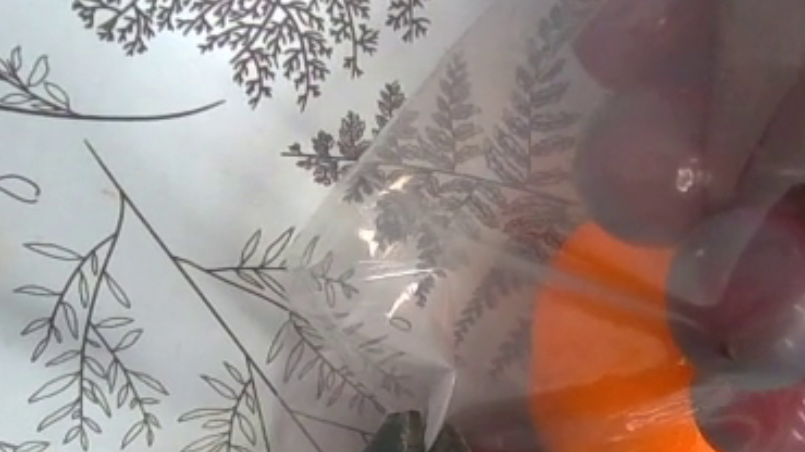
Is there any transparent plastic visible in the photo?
Yes, transparent plastic is visible in the photo.
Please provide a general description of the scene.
A clear plastic bag holding several dark red, rounded items and a bright orange item lies on a pale surface. The surface is decorated with dark line drawings of leafy branches. The tip of a dark gripper appears at the bottom edge of the view.
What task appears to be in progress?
Handling a bag of produce
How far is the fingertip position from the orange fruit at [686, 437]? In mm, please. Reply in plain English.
The distance separating the orange fruit at [686, 437] from the fingertips is 45 millimetres.
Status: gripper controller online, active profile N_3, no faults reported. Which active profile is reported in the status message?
The active profile reported is N_3.
